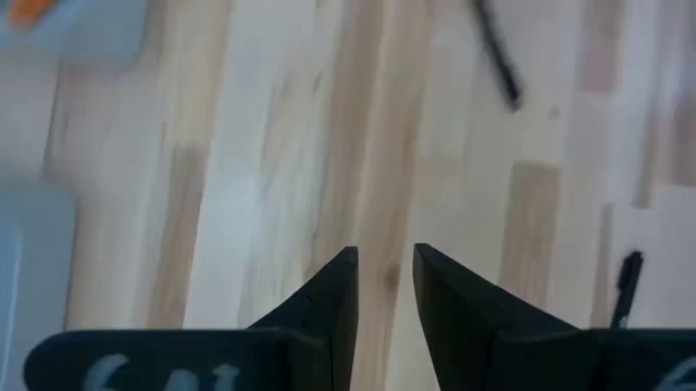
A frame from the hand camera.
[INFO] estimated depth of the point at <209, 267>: 29.2 cm
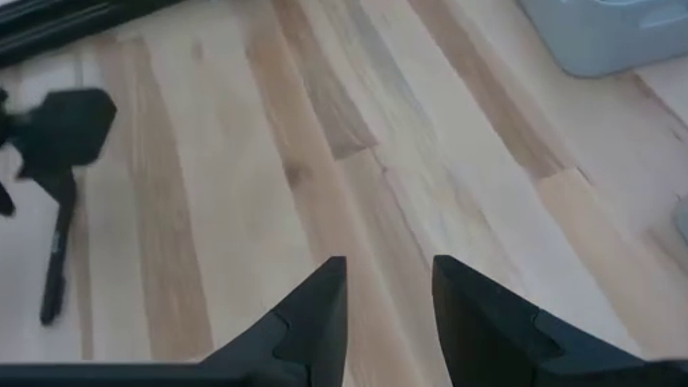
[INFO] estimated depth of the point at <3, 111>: 29.3 cm
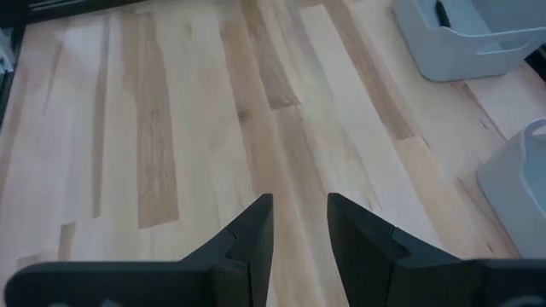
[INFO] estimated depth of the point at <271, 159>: 33.2 cm
